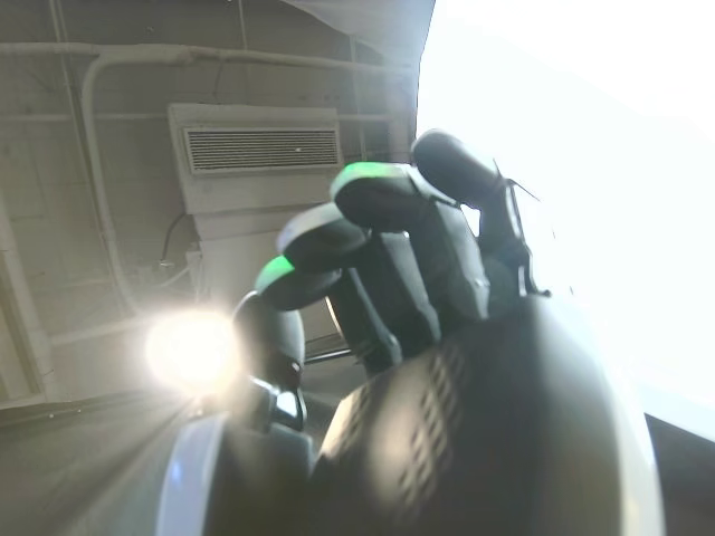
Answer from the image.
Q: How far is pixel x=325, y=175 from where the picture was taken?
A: 84.0 cm
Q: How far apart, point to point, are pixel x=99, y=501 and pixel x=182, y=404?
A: 22.2 cm
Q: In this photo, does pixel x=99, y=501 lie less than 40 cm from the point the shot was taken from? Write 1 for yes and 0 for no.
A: 0
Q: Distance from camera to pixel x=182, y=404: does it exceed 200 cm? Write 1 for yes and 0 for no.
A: 0
